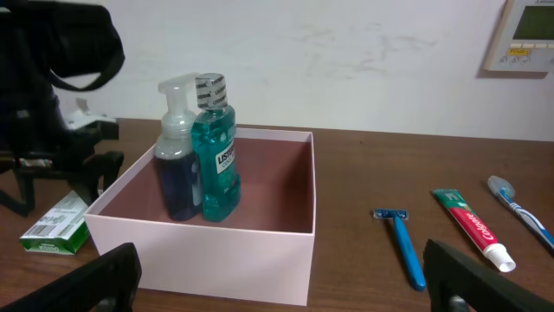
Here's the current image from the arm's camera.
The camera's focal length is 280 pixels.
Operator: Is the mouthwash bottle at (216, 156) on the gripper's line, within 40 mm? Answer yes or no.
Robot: No
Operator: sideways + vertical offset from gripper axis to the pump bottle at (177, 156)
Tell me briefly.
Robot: It's 10.9 cm to the left and 6.0 cm down.
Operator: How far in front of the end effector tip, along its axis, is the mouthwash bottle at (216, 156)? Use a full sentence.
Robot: In the pointing direction, the distance still to close between the jaws and the mouthwash bottle at (216, 156) is 21.1 cm.
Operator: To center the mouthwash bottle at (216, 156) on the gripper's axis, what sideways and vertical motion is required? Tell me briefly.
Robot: Go 6.5 cm to the left and 6.0 cm down.
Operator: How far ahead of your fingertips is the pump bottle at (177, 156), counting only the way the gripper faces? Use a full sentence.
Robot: Projected onto the approach axis, the distance from the fingertips to the pump bottle at (177, 156) comes to 21.1 cm.
